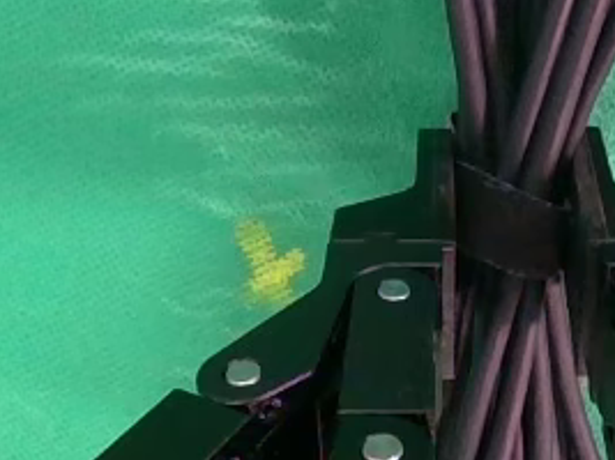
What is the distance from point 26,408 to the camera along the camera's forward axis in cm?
20.9

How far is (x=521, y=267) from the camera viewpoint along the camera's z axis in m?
0.15

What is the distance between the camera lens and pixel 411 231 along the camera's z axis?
13.5 centimetres

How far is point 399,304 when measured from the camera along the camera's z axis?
11.9cm

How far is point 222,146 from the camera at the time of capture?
0.19m

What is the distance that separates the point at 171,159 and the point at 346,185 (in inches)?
1.27

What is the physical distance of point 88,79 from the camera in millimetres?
187

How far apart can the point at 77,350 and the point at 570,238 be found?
4.05 inches

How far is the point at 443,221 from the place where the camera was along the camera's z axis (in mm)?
137

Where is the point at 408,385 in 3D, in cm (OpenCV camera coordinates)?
(1.1, 1.6, 10.5)

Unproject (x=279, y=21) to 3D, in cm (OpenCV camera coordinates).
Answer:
(-0.4, -3.7, 17.8)

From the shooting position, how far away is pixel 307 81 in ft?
0.59

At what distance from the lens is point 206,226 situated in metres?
0.19

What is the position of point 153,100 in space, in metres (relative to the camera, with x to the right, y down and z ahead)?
(-0.027, -0.024, 0.186)

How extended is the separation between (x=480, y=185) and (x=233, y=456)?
0.06m

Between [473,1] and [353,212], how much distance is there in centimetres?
3.6
